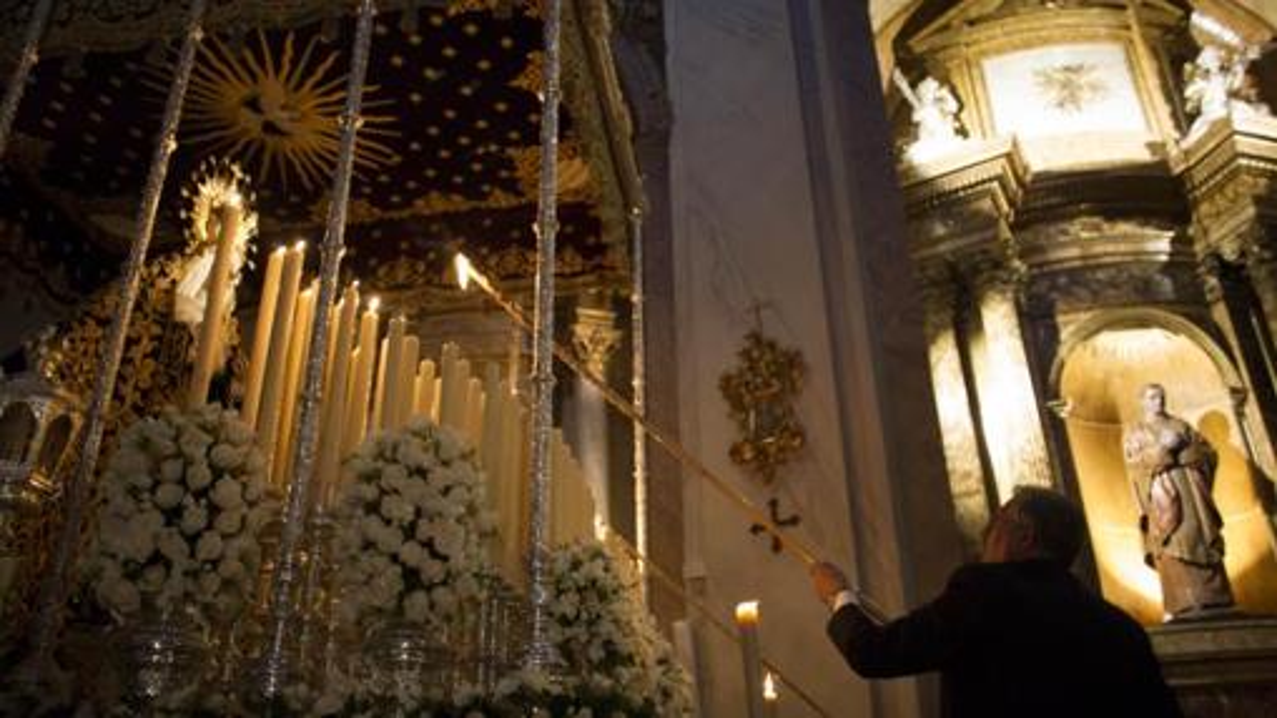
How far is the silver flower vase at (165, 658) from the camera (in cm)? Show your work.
Edges: (154, 617), (154, 717)
Actual size ≈ 19.5 cm
Size in the image = 717 - 617 = 100 px
Focal length ≈ 980 px
Distance from the camera = focal length × actual size / size in the image = 980 × 19.5 / 100 = 191.1 cm
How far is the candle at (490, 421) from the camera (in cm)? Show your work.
Edges: (495, 364), (489, 477)
Actual size ≈ 32.8 cm
Size in the image = √((495 - 489)² + (477 - 364)²) = 113 px
Distance from the camera = focal length × actual size / size in the image = 980 × 32.8 / 113 = 284.5 cm
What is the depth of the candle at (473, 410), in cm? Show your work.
Edges: (477, 377), (471, 442)
Actual size ≈ 20.5 cm
Size in the image = √((477 - 471)² + (442 - 377)²) = 65 px
Distance from the camera = focal length × actual size / size in the image = 980 × 20.5 / 65 = 309.1 cm
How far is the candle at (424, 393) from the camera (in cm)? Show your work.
Edges: (427, 358), (425, 418)
Actual size ≈ 19.0 cm
Size in the image = √((427 - 425)² + (418 - 358)²) = 60 px
Distance from the camera = focal length × actual size / size in the image = 980 × 19.0 / 60 = 310.3 cm
